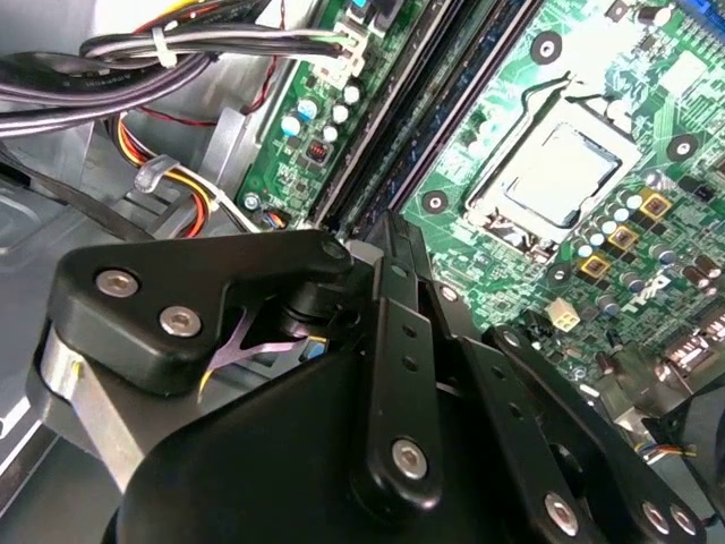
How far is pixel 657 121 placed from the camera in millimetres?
185

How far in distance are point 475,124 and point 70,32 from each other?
18.1 centimetres

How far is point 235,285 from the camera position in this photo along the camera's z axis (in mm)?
91

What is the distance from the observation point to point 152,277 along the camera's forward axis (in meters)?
0.08

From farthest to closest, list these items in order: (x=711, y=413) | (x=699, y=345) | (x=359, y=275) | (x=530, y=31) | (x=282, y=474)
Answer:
(x=699, y=345) > (x=711, y=413) > (x=530, y=31) > (x=359, y=275) > (x=282, y=474)

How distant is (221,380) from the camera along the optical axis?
0.894ft

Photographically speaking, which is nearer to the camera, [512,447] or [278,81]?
[512,447]

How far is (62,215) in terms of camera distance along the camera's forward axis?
0.15m

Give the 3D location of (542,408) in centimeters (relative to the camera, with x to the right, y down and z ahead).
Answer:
(4.3, 3.3, 10.6)

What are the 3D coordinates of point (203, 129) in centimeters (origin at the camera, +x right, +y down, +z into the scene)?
(-7.4, -6.5, 21.0)

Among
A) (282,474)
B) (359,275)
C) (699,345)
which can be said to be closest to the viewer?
(282,474)

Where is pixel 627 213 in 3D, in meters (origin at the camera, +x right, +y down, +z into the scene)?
(0.119, -0.024, 0.199)

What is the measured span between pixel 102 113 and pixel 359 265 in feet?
0.30

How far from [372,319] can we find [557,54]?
0.14 meters

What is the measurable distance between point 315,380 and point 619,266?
7.84 inches

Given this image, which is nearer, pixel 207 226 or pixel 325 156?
pixel 325 156

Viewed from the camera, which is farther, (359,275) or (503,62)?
(503,62)

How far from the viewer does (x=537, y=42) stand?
171mm

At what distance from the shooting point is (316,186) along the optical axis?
8.17 inches

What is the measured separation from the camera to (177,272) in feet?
0.28

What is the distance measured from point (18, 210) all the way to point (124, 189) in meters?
0.06

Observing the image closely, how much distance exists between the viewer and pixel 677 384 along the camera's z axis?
0.23 meters

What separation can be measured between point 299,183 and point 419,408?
0.497ft
